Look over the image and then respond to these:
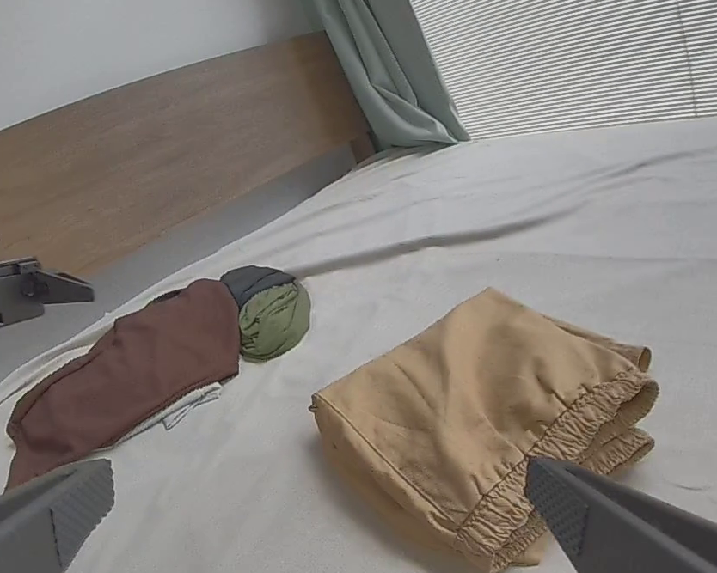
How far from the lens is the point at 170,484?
418mm

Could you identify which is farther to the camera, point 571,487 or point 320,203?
point 320,203

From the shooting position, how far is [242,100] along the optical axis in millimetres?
1170

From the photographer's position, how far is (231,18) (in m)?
1.161

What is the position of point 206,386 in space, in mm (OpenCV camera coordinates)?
(-193, 131, 551)

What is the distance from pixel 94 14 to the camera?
89.2 cm

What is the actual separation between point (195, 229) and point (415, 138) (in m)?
0.713

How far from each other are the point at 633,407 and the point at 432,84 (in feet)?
3.951

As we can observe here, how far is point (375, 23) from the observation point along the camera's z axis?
47.91 inches

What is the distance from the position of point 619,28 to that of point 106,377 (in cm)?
132.2

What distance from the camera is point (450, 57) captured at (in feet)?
4.071

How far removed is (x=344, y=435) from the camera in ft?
1.162

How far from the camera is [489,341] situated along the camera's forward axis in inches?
15.78

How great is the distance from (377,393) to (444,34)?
121.0 cm

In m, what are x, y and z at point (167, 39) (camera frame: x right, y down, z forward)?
(-0.519, -0.673, 1.037)

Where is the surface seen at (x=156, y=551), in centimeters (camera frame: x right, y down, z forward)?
(-17.3, 23.9, 34.3)

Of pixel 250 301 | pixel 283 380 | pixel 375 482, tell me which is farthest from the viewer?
pixel 250 301

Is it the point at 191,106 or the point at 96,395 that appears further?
the point at 191,106

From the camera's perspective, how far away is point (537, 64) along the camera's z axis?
1.101m

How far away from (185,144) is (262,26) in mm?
505

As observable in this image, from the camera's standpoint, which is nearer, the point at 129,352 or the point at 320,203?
the point at 129,352

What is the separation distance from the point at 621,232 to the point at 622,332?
0.216 m

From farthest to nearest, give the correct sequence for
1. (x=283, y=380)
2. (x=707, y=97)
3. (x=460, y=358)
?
1. (x=707, y=97)
2. (x=283, y=380)
3. (x=460, y=358)
